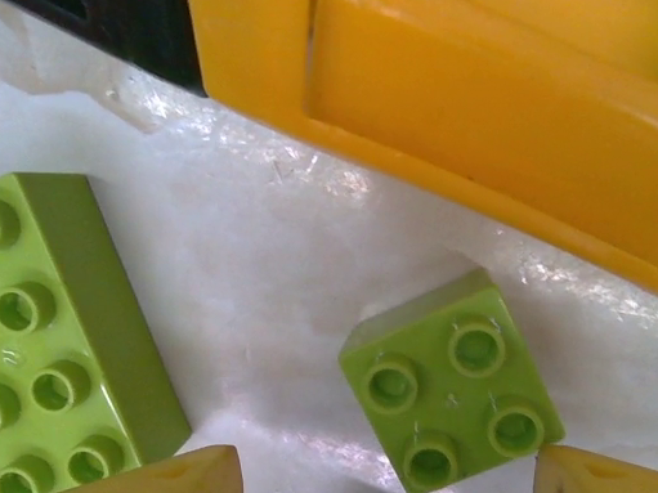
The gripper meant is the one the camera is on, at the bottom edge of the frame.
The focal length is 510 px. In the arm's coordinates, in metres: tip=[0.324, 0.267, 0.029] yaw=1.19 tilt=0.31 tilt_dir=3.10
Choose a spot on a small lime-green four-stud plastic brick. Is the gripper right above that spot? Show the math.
Small lime-green four-stud plastic brick: at (441, 371)
Spot straight below the gripper: (388, 470)
Offset right in the picture ≈ 0.010 m
Offset up in the picture ≈ 0.019 m
Picture right, in the arm's axes = (cos(yaw), sin(yaw)) = (cos(1.19), sin(1.19)) = (0.372, 0.928)
Picture up, in the arm's axes = (-sin(yaw), cos(yaw)) = (-0.928, 0.372)
Move = offset right * picture right + offset up * picture up = 0.010 * (0.372, 0.928) + 0.019 * (-0.928, 0.372) = (-0.014, 0.016) m
Target = tip + move = (0.324, 0.267) + (-0.014, 0.016) = (0.310, 0.283) m
Length of the move = sqrt((-0.014)^2 + 0.016^2) = 0.021 m
Lined up (within 0.02 m)? 0.021 >= 0.02, so no
